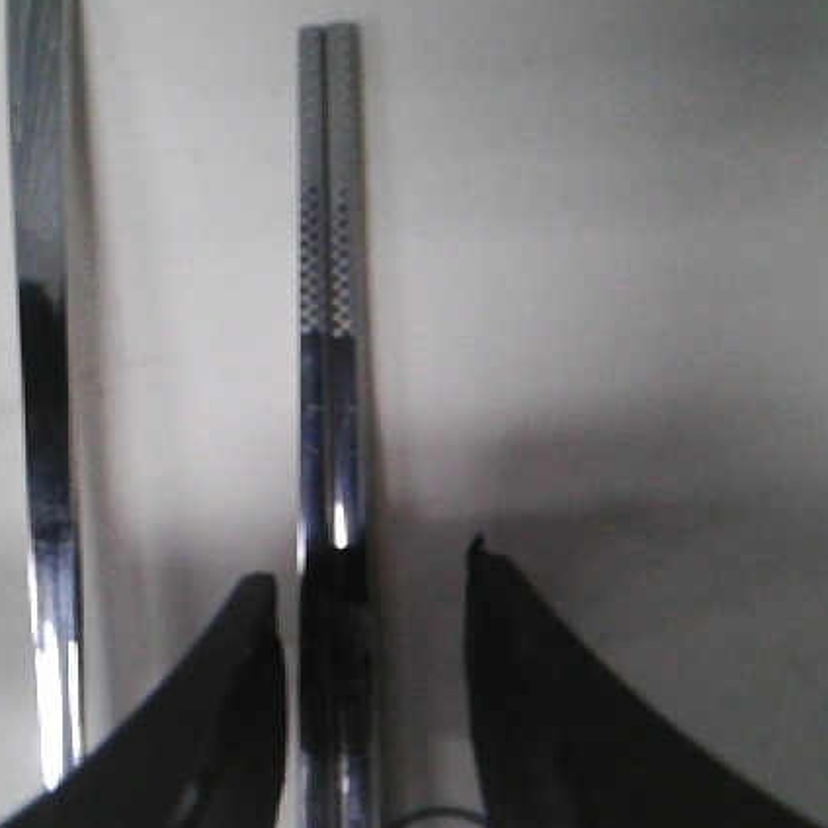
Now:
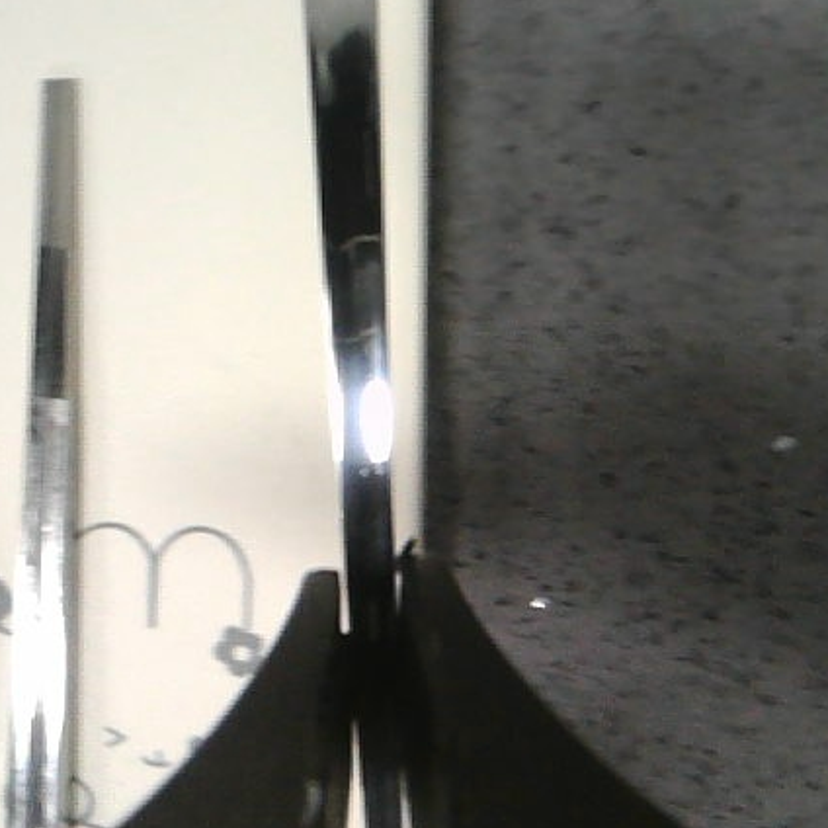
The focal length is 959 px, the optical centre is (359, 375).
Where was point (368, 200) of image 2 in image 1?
moved
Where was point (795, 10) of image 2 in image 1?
out of view
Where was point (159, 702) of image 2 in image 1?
out of view
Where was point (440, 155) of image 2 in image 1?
out of view
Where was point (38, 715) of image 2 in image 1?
out of view
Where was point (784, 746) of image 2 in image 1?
out of view
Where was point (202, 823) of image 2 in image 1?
on the gripper
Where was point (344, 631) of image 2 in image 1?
on the gripper
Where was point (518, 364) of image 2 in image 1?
out of view
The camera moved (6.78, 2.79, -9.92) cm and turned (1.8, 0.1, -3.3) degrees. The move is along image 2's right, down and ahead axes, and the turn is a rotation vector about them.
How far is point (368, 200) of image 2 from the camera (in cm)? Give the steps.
Match in image 1: it moved, so can't triangulate
Depth by eye ≈ 10.2 cm
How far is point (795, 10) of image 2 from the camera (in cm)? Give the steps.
Match in image 1: out of view, so can't triangulate
Depth by eye ≈ 20.5 cm
